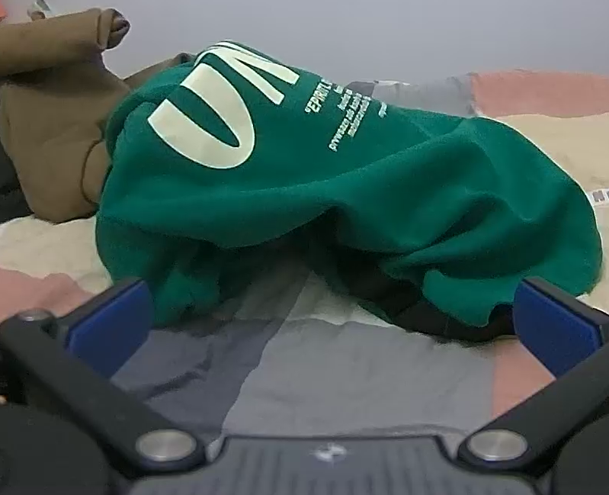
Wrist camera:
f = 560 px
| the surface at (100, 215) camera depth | 449 mm |
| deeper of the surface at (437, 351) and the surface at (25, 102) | the surface at (25, 102) |
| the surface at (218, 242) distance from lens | 419 mm |
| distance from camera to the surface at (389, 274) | 420 mm |
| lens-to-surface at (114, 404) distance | 69 mm |
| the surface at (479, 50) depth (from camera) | 1738 mm |
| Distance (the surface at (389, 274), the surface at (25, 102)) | 549 mm |
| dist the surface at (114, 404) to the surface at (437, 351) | 347 mm |
